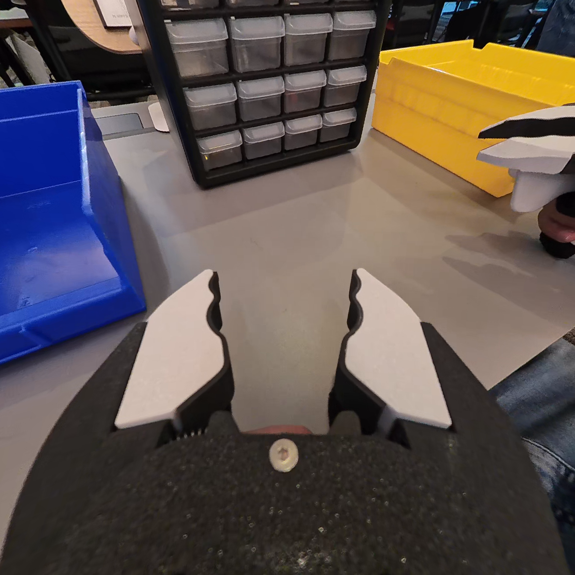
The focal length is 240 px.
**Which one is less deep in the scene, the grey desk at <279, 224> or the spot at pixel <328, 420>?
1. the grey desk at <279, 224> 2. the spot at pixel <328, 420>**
2

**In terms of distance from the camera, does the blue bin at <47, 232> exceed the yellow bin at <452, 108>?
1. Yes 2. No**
2

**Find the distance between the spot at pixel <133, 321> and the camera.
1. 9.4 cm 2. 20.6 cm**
2

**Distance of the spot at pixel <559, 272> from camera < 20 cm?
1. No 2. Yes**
1

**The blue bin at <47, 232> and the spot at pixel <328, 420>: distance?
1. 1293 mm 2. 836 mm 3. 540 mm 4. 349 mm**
4

